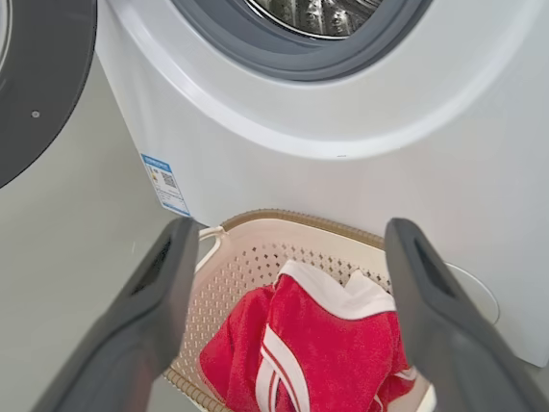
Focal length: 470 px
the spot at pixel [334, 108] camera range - 46cm
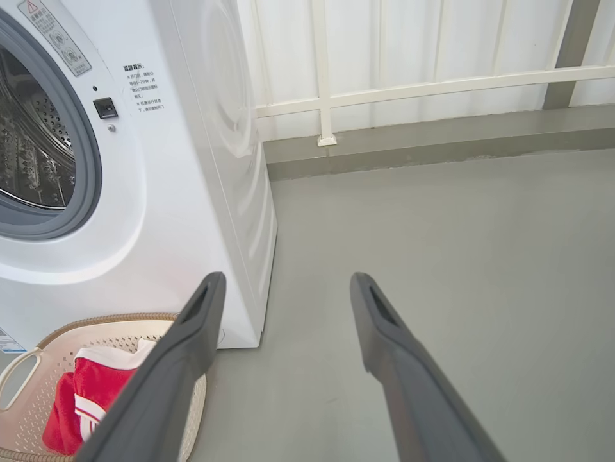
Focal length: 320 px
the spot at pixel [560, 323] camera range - 57cm
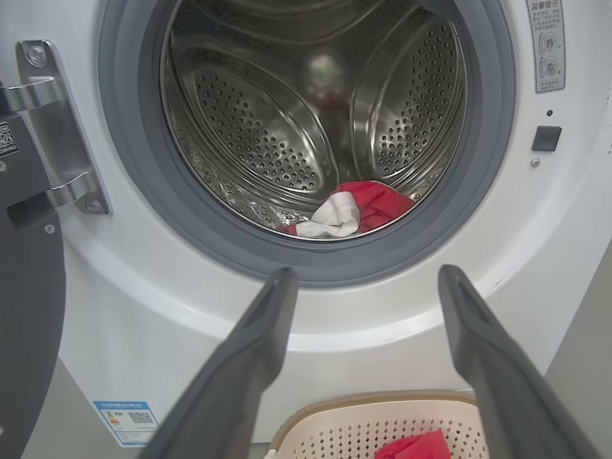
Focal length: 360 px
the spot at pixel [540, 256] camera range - 33cm
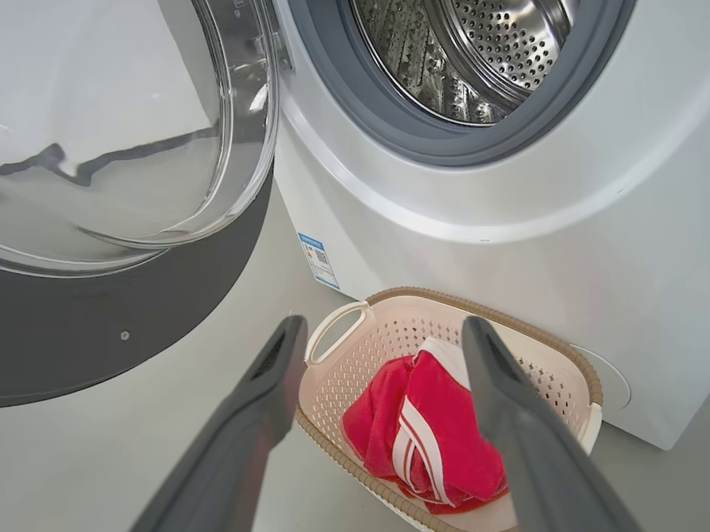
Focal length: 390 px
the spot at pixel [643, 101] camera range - 25cm
